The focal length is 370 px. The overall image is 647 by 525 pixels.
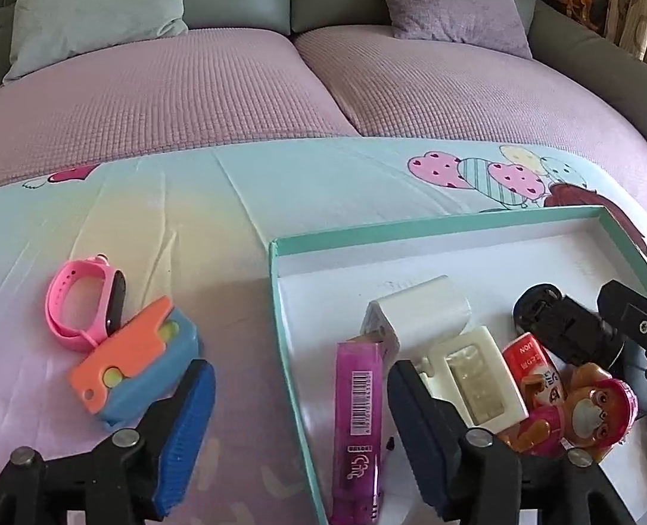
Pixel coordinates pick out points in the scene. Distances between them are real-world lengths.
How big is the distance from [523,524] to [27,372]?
0.277m

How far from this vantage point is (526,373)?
15.7 centimetres

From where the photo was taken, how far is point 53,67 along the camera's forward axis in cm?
46.7

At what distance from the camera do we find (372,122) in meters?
0.421

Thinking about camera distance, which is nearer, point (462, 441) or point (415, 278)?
point (462, 441)

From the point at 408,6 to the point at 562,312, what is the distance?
0.701 meters

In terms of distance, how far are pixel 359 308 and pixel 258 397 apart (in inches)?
2.89

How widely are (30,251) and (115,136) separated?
17.7 centimetres

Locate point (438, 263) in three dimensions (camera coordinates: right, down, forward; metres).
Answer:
(0.073, 0.000, 0.226)

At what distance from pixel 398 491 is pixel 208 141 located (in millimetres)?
327

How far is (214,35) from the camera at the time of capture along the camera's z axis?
1.935ft

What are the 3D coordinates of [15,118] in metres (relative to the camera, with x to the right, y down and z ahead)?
(-0.433, -0.214, 0.354)

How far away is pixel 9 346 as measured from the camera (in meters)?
0.156

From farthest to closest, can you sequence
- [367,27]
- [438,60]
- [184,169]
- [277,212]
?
1. [367,27]
2. [438,60]
3. [184,169]
4. [277,212]

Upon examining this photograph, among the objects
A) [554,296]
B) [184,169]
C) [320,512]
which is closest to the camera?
[320,512]

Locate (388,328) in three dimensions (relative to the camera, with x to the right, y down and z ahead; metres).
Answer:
(0.027, 0.027, 0.150)

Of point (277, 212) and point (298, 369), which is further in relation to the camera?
point (277, 212)

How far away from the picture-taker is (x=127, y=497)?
0.051 metres

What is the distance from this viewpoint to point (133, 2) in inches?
19.46

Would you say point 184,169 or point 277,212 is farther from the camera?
point 184,169

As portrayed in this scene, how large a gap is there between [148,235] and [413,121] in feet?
1.090

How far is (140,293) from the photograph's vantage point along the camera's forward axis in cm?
19.5

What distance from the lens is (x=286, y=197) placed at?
25.8 cm
